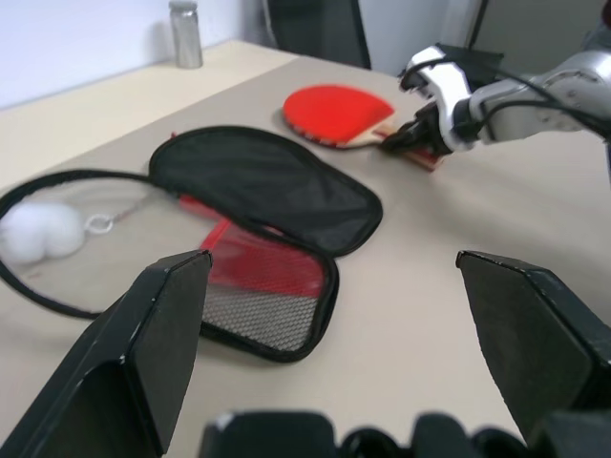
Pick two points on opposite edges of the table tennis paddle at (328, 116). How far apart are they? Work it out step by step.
Physical size ≈ 17.4 cm
Edges: (284, 116), (392, 116)
Apparent size = 392 - 284 = 108 px
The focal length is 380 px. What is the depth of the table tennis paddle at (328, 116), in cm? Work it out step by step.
Depth = focal length · physical size / apparent size = 380 · 17.4 / 108 = 61.2 cm
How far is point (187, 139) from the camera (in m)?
0.499
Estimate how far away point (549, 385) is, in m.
0.066
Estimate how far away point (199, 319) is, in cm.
9.1
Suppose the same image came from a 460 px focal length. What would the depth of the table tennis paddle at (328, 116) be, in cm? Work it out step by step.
Depth = focal length · physical size / apparent size = 460 · 17.4 / 108 = 74.1 cm
